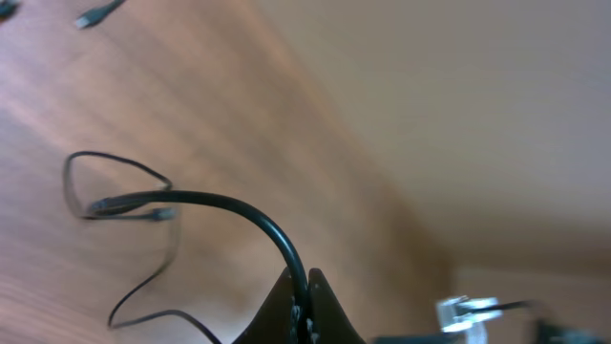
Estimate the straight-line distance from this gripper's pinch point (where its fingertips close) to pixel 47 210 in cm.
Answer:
32.4

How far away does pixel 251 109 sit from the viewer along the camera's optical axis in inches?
19.85

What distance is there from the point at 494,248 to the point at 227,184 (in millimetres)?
829

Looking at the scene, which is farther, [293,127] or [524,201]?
[524,201]

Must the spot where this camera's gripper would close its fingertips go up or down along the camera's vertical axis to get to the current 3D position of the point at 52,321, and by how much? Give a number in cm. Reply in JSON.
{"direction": "down", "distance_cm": 10.7}

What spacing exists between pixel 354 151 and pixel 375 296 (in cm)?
32.2

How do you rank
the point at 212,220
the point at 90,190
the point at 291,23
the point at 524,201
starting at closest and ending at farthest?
the point at 90,190 < the point at 212,220 < the point at 291,23 < the point at 524,201

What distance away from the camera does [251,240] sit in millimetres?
465

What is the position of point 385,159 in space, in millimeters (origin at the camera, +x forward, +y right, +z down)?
(753, 192, -34)

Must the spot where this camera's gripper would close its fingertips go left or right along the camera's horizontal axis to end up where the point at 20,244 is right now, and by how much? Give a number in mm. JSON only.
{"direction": "left", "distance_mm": 262}

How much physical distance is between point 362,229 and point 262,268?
279 millimetres

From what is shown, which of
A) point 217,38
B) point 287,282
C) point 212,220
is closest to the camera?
point 287,282

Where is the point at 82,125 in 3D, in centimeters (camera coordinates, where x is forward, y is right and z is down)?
(33.1, -24.1, -5.1)

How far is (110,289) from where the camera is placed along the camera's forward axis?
32.7 cm

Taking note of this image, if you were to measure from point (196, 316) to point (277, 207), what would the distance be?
7.79 inches

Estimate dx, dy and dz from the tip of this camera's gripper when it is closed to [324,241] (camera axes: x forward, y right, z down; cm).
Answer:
(48.7, 3.5, 9.4)

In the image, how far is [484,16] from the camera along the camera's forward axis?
0.431 metres

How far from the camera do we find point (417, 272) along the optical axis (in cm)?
83.0

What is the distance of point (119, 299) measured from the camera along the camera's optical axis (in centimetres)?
33.1

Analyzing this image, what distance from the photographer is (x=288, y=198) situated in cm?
53.4

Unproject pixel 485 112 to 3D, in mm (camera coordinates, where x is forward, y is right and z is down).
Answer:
(553, 323, -109)

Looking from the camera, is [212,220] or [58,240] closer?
[58,240]

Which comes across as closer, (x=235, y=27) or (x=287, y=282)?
(x=287, y=282)

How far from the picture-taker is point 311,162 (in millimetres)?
591

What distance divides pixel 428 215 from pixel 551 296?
39.3 centimetres

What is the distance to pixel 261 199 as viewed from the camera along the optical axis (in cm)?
49.0

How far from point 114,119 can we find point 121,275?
0.575 feet
